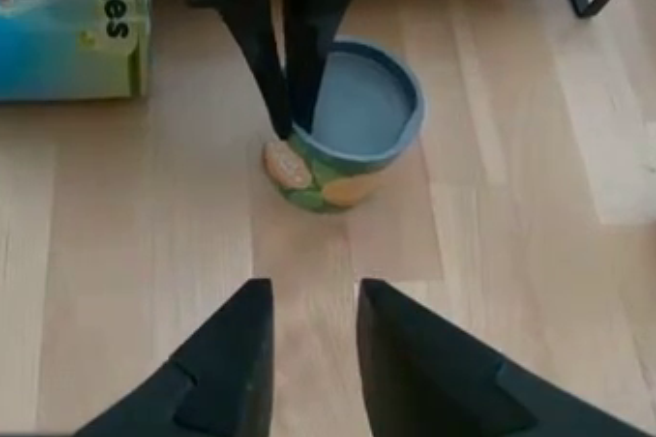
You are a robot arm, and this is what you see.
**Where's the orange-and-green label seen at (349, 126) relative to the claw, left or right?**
right

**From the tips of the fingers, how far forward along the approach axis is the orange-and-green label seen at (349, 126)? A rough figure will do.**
Roughly 18 cm ahead of the tips.

